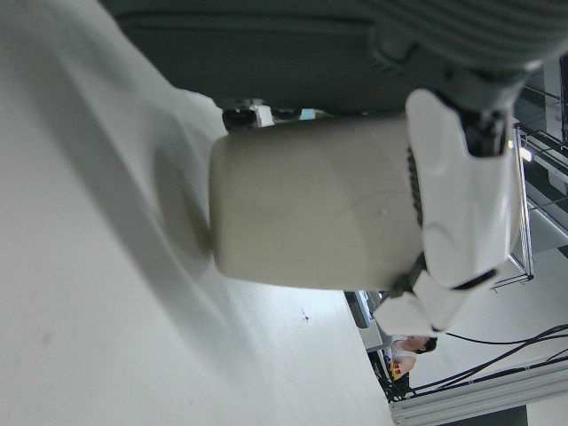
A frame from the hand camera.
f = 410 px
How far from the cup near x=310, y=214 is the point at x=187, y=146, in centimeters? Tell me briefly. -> It's about 9.3 cm.
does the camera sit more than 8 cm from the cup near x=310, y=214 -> Yes
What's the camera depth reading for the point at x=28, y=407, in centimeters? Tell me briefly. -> About 7.2 cm from the camera.
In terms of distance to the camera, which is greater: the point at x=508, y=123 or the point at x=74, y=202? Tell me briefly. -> It would be the point at x=74, y=202.
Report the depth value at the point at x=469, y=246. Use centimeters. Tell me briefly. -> The depth is 8.1 cm.
